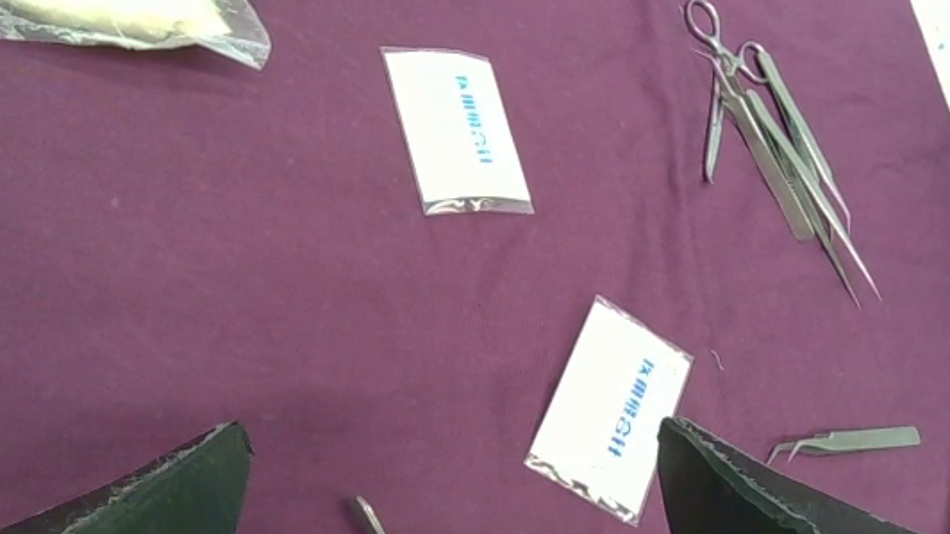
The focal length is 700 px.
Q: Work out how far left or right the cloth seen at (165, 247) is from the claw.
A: 8.7 centimeters left.
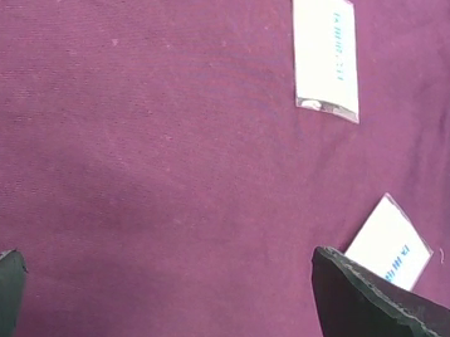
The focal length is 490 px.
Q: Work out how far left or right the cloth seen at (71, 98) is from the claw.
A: 3.8 centimeters left.
